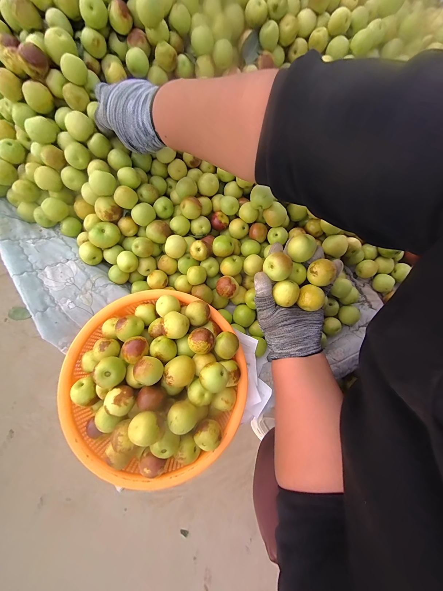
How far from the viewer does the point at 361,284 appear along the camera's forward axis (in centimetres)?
44.5

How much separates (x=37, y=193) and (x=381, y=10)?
0.710m

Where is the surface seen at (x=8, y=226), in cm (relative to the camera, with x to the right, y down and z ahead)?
(-36.3, -11.8, 38.9)

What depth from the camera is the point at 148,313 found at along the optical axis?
0.355 meters

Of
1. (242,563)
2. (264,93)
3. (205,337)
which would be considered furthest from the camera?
(242,563)

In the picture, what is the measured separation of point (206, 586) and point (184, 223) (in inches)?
41.11

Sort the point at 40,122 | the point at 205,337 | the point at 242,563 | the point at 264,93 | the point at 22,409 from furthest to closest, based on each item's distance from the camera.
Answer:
the point at 22,409
the point at 242,563
the point at 40,122
the point at 205,337
the point at 264,93

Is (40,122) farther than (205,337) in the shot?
Yes

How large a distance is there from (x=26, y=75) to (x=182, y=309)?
0.439 metres

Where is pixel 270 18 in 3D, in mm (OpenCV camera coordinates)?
(88, -495, 407)

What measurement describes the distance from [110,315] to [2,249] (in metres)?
0.200

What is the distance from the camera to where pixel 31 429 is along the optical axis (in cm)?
77.4

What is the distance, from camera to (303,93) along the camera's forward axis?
203mm

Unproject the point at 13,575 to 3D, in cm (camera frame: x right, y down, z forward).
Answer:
(-68.0, 91.4, 74.3)

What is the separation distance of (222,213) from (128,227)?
171mm

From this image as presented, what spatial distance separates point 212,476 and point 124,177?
0.913 m

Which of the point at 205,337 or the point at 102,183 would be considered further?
the point at 102,183

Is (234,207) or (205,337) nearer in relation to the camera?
(205,337)

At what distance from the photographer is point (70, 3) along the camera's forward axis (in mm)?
351

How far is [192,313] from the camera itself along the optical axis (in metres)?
0.327

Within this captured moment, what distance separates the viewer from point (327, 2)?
406mm

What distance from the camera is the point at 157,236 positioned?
0.399 meters

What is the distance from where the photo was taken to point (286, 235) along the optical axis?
0.411m
